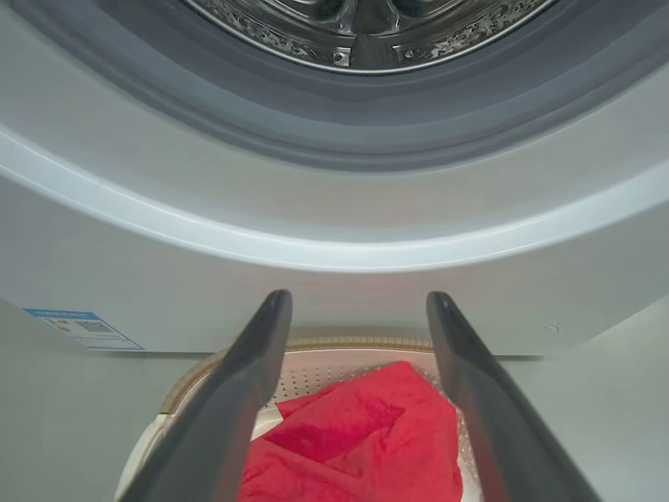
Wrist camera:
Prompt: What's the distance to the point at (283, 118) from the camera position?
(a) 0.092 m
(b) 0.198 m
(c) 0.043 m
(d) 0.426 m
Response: b

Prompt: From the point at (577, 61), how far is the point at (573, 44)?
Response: 0.009 m.

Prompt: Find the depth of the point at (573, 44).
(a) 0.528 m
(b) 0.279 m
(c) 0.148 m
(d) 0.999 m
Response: c

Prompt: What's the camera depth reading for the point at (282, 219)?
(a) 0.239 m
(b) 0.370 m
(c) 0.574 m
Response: a

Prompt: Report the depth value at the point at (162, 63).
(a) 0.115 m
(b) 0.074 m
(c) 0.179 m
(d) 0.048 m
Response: c

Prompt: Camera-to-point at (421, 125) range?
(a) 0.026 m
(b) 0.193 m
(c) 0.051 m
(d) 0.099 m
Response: b

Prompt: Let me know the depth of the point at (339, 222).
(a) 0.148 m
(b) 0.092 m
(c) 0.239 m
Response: c

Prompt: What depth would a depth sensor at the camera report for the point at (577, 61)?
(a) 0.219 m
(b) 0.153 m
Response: b

